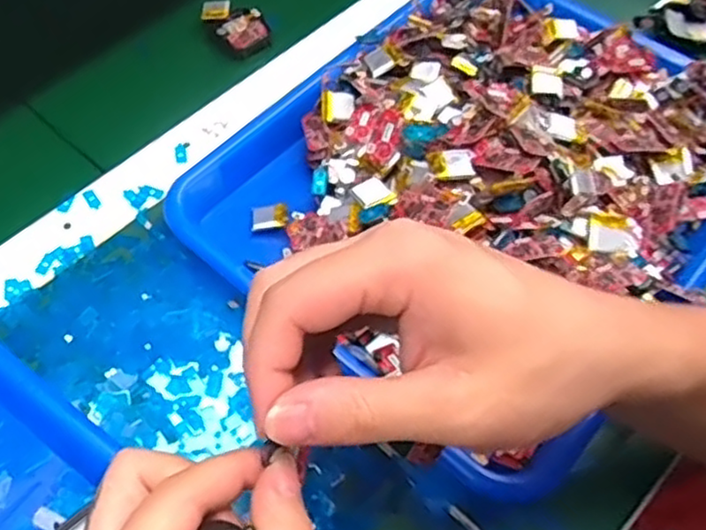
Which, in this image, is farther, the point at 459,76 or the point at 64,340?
the point at 459,76

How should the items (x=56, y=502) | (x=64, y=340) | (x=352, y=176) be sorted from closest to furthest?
1. (x=56, y=502)
2. (x=64, y=340)
3. (x=352, y=176)

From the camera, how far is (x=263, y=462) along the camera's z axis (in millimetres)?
229

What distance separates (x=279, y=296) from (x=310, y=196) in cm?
20.7

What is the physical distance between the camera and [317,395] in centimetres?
22.0

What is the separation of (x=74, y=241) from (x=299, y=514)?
24.2cm

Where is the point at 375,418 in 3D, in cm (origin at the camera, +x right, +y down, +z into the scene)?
(0.5, 4.7, 21.6)

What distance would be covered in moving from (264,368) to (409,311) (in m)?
0.049

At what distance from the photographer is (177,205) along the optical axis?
0.379 meters

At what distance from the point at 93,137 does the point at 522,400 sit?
423 millimetres

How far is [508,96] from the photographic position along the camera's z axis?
1.419 ft

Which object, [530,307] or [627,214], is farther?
[627,214]

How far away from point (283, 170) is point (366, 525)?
208 mm

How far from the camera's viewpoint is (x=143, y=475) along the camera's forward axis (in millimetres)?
225

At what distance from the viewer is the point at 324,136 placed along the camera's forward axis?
0.420 meters

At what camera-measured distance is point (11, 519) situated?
0.299m

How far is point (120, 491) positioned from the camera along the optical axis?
22.0 centimetres

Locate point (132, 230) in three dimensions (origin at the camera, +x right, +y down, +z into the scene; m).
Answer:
(-0.136, -0.021, 0.399)

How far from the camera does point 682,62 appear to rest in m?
0.500

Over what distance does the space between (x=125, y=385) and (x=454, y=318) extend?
0.205 m

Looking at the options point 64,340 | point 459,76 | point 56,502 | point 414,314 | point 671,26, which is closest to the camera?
point 414,314

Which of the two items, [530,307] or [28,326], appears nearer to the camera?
[530,307]

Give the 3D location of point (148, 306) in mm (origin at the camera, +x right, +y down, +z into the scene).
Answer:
(-117, 24, 373)
